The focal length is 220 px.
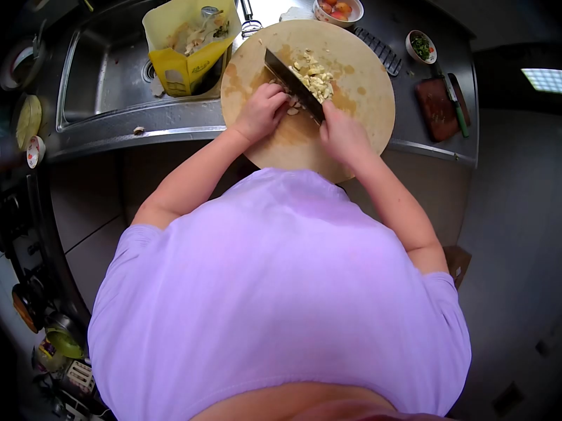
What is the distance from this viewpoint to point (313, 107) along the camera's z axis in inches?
16.22

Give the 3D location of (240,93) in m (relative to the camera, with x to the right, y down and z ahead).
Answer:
(-0.083, -0.239, 0.391)

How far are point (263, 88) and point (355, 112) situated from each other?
0.211 meters

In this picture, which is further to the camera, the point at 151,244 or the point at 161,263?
the point at 151,244

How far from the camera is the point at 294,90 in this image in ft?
1.292

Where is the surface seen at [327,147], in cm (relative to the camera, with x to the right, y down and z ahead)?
(7.6, -10.4, 34.2)

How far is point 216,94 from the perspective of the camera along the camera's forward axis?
445 millimetres

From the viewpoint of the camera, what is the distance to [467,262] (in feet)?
4.587

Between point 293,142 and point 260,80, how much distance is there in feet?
0.498

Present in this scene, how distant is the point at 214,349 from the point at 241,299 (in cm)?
4.5

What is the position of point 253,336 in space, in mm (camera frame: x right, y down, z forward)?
(-20, 91, 137)

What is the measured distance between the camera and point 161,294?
0.146 m

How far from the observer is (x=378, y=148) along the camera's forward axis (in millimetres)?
453

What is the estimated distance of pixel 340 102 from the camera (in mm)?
414

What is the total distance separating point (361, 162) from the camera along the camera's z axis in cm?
31.0

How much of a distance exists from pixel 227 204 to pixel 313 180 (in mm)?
205

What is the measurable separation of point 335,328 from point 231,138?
0.321 m

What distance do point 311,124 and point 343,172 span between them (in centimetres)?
12.7

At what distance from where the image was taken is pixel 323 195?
0.377 metres
